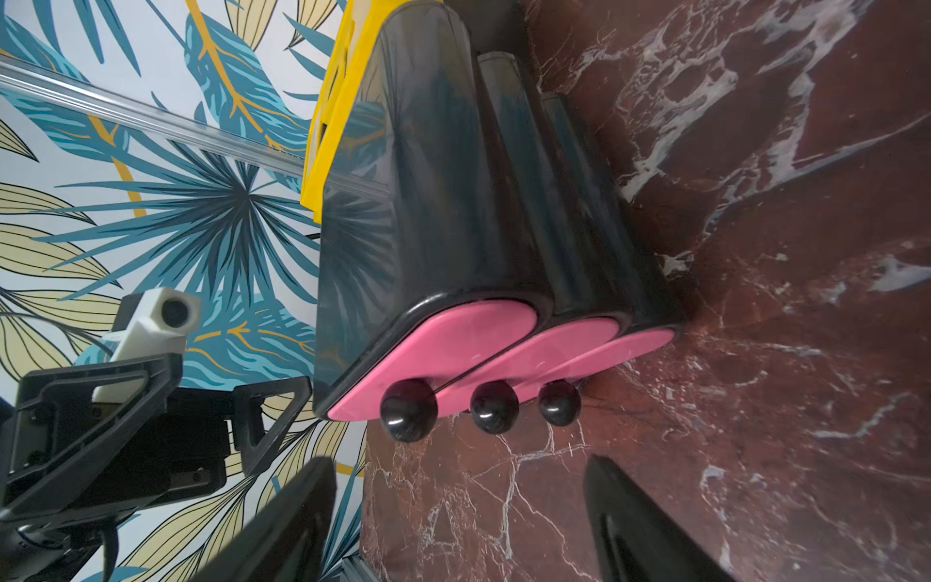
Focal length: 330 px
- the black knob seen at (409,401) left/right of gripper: left
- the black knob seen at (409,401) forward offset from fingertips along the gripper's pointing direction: 5.4 cm
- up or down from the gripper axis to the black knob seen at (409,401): down
